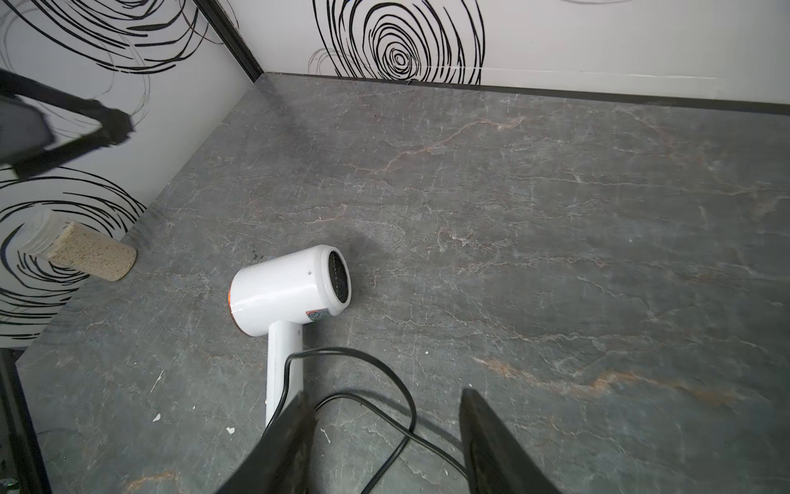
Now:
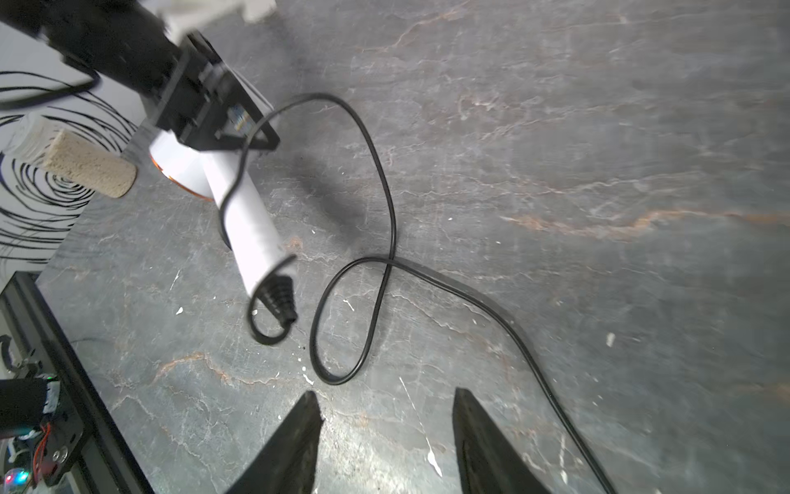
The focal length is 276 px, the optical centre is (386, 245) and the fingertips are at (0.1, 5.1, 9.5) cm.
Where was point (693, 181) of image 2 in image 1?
[644, 346]
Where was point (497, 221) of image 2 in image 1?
[470, 362]
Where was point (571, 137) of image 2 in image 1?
[536, 284]
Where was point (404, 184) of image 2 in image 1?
[385, 309]
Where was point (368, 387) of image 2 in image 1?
out of view
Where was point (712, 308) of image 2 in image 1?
[669, 488]
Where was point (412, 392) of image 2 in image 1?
out of view
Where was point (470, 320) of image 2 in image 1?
[442, 470]
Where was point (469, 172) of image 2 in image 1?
[445, 305]
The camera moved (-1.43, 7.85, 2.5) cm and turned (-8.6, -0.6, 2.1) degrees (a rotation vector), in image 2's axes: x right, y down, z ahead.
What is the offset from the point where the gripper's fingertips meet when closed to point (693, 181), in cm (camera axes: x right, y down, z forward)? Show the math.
In image 1: (644, 346)
Lens distortion: small, but non-square pixels can throw off triangulation
Depth by eye ≈ 20.4 cm
Right of the camera ≈ 22.7 cm
Down from the camera ≈ -4.4 cm
From the fingertips = (right, down, depth) − fingertips = (22.7, -4.4, 20.4) − (0.1, 5.1, 9.5) = (22.6, -9.5, 10.9) cm
Between the fingers? no
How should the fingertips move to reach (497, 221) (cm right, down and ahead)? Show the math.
In image 1: (470, 362)
Lens distortion: small, but non-square pixels can throw off triangulation
Depth by eye ≈ 24.4 cm
Right of the camera = (x − centre x) × depth / focal length = (497 − 386) × 24.4 / 276 = 9.8 cm
Down from the camera = (y − centre y) × depth / focal length = (221 − 245) × 24.4 / 276 = -2.1 cm
From the fingertips = (right, down, depth) − fingertips = (9.8, -2.1, 24.4) − (0.1, 5.1, 9.5) = (9.7, -7.2, 14.9) cm
Between the fingers? no
